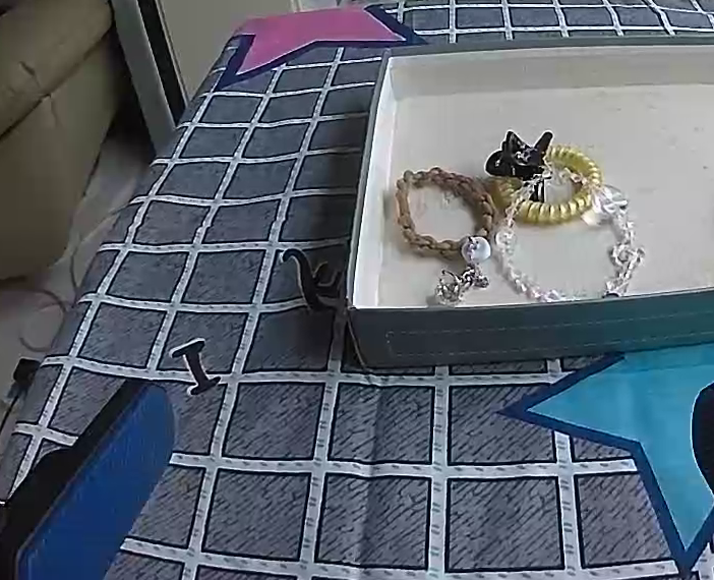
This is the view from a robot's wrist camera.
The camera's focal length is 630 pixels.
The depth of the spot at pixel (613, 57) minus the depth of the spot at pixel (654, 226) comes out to 7.8 cm.
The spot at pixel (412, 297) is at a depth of 26.5 cm.
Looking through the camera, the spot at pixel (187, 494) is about 22.2 cm away.
